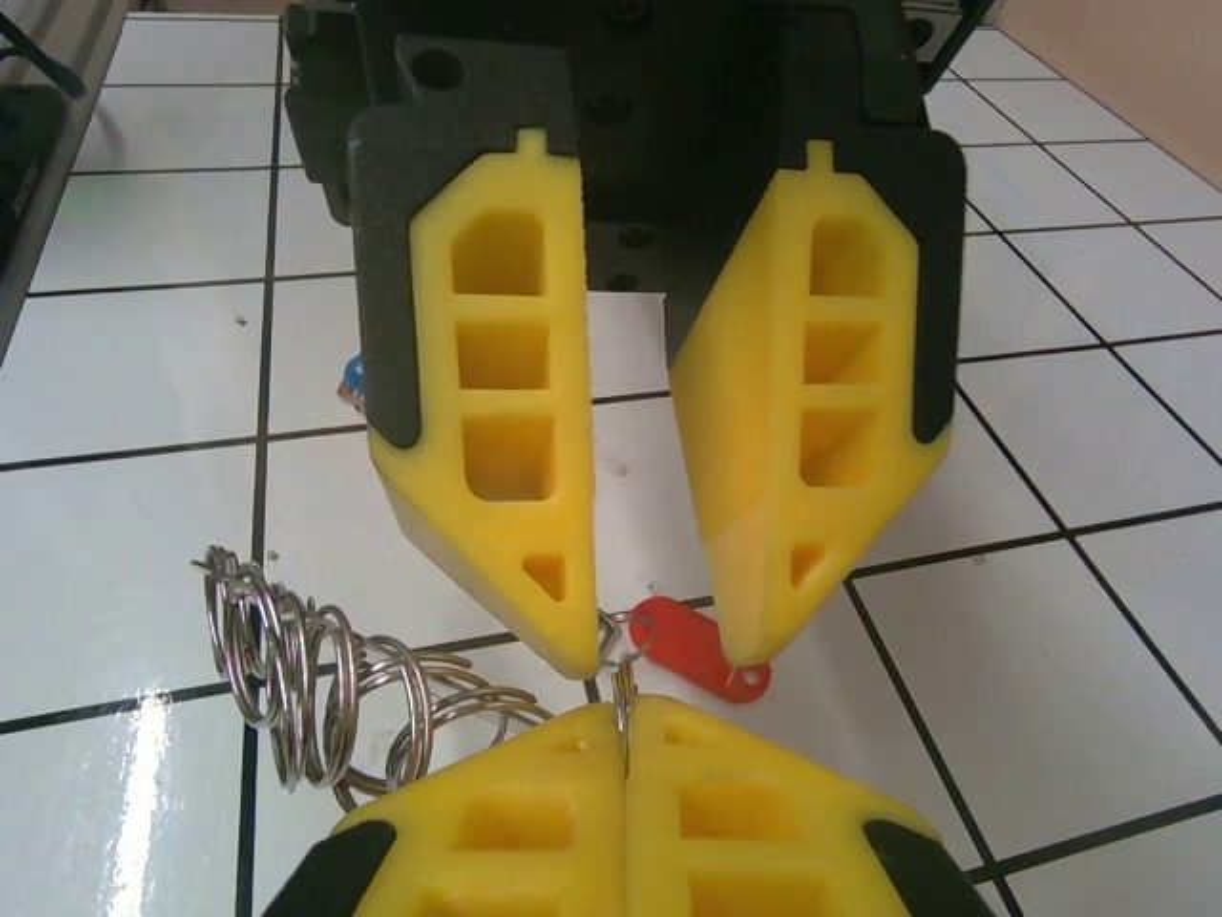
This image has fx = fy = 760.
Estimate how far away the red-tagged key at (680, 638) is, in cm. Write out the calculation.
Actual size ≈ 5.0 cm
Endpoints: (630, 612), (768, 685)
Size in pixels = √((768 − 630)² + (685 − 612)²) = 156 px
Distance from the camera = focal length × actual size ÷ size in pixels = 760 × 5.0 ÷ 156 = 24.4 cm
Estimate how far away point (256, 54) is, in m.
0.488
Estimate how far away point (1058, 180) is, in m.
0.492
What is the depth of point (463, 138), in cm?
8.7
